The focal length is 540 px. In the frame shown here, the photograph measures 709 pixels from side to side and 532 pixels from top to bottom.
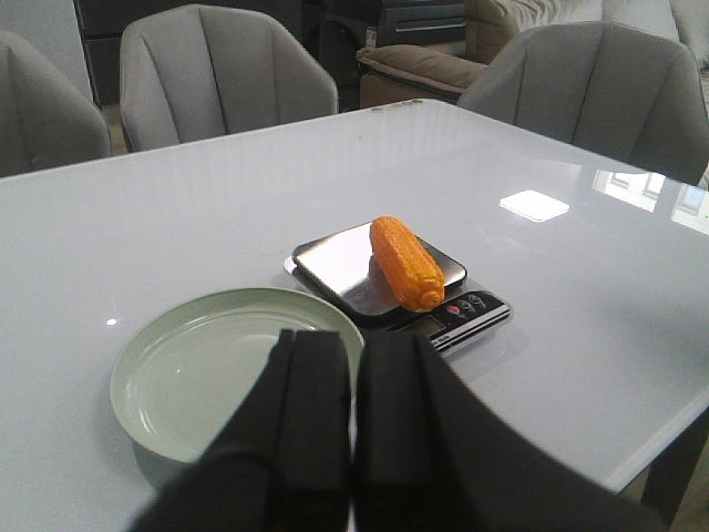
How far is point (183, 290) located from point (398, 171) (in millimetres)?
409

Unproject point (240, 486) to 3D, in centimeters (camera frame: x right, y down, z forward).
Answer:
(-1.4, 3.0, 6.6)

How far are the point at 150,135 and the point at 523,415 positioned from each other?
0.92 meters

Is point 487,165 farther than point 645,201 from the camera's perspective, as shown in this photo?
Yes

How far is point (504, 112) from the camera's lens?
1.18 meters

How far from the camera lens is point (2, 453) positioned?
38.5 cm

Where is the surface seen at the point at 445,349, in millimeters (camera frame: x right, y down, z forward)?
(77, 92, 460)

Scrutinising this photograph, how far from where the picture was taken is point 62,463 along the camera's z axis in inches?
14.96

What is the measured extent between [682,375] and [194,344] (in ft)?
1.41

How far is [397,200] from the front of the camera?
760mm

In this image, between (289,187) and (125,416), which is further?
(289,187)

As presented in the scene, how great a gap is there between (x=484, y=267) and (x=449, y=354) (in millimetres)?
183

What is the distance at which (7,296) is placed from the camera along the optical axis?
547mm

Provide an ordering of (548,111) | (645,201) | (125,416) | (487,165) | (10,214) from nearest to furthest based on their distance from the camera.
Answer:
(125,416)
(10,214)
(645,201)
(487,165)
(548,111)

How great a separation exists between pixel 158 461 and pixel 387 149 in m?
0.66

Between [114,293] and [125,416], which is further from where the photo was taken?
[114,293]

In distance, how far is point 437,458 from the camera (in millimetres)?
77

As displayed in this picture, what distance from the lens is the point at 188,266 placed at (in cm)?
60.3

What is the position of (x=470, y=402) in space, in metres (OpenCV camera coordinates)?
(0.018, 0.025, 0.084)

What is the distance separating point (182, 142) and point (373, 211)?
63.5 centimetres

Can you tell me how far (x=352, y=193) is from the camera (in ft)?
2.55

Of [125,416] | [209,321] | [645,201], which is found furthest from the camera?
[645,201]

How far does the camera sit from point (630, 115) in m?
1.13
